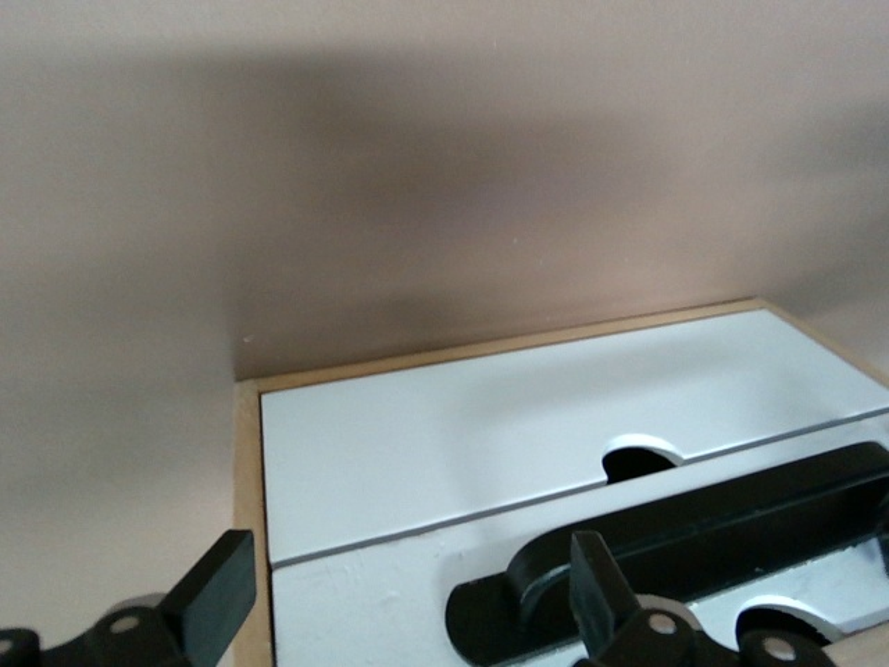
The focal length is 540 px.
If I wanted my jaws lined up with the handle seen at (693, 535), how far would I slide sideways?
That's 0.09 meters right.
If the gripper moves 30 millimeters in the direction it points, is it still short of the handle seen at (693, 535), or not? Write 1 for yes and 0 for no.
0
